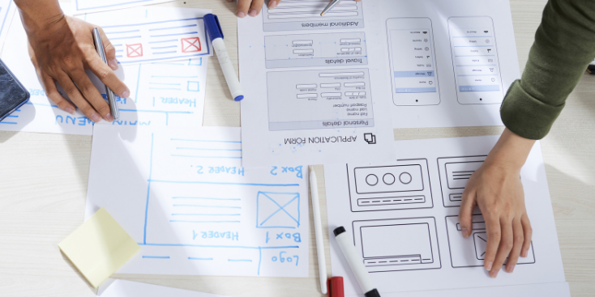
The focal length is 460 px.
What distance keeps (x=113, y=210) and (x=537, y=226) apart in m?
0.68

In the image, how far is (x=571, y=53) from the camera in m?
0.72

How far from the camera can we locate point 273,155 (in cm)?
77

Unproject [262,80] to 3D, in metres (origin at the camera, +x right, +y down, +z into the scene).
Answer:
(-0.06, -0.12, 0.82)

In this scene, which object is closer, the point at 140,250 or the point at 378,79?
the point at 140,250

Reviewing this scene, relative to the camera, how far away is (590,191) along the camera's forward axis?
2.66 ft

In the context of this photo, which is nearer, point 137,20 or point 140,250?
point 140,250

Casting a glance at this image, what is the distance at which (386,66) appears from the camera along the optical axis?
86 cm

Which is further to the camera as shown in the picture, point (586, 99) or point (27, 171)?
point (586, 99)

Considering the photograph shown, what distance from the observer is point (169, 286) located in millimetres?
689

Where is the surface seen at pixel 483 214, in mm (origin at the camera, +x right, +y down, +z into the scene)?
(295, 107, 766)

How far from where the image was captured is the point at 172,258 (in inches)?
27.6

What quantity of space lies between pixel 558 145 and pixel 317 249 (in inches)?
18.0

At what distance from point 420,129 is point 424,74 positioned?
11cm

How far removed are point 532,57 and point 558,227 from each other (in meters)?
0.28

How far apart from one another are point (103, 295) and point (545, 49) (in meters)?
0.77

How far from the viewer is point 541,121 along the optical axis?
76cm

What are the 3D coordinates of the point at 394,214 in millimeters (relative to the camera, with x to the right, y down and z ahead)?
(156, 108, 765)

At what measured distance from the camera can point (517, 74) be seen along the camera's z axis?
0.87 m

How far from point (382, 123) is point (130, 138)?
1.41 feet

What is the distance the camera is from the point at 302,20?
34.2 inches
